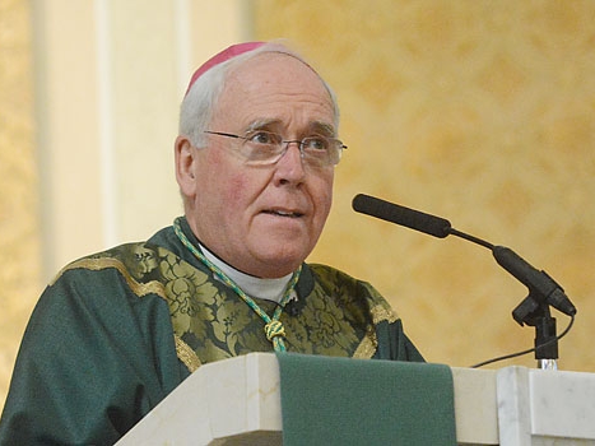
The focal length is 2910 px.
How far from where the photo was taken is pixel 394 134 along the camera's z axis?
1303 centimetres

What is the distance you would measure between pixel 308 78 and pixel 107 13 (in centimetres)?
495

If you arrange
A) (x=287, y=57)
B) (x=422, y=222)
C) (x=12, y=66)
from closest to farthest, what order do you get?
(x=422, y=222), (x=287, y=57), (x=12, y=66)

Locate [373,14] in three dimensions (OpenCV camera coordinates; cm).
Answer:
(35, -95, 1321)

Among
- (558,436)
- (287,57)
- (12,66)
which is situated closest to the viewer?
(558,436)

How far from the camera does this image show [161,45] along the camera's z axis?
41.0ft

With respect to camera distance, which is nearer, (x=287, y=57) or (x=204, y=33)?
(x=287, y=57)

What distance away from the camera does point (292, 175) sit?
7231mm

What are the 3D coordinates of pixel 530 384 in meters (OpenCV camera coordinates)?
(0.40, 0.28, 5.02)

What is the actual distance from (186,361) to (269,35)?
19.9 feet

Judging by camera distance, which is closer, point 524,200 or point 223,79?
point 223,79

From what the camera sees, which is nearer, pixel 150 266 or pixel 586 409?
pixel 586 409

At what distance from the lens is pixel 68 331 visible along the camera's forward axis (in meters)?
6.70

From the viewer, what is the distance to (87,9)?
12448 millimetres

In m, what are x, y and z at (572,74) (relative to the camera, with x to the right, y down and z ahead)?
(1.26, -0.68, 13.26)

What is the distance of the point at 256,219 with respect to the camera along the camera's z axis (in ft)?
24.0

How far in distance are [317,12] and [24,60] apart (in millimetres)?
1497

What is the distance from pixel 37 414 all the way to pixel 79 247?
5699 mm

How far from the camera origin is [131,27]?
12.5m

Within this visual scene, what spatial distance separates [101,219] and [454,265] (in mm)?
1707

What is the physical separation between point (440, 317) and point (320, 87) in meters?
5.25

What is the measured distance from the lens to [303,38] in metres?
13.0

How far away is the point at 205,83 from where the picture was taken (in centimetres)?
765
